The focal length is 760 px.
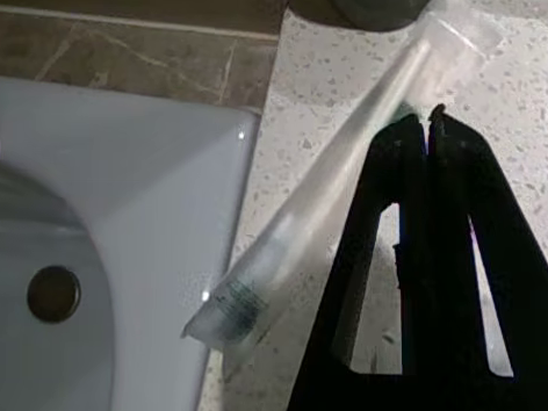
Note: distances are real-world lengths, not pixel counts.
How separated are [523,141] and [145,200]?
1.253ft

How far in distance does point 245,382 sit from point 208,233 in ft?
0.929

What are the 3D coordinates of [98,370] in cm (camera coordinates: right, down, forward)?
(-22.8, 21.9, 104.4)

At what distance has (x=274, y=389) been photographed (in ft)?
1.210

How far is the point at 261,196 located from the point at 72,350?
2.471ft

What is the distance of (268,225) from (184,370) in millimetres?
293

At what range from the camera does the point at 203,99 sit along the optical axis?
69.2 centimetres

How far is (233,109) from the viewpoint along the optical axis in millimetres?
668

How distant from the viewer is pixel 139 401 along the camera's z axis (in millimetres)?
634

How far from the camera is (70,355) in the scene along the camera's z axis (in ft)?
3.489

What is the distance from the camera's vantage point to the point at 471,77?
0.369 meters

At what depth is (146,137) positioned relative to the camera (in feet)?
2.213

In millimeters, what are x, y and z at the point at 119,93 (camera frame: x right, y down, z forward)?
(-135, -100, 692)

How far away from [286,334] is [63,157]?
0.387 metres

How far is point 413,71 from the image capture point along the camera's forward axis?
1.221ft

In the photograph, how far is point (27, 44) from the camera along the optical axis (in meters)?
0.755

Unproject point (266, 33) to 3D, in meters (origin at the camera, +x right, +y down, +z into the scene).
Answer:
(-0.004, -0.155, 0.682)
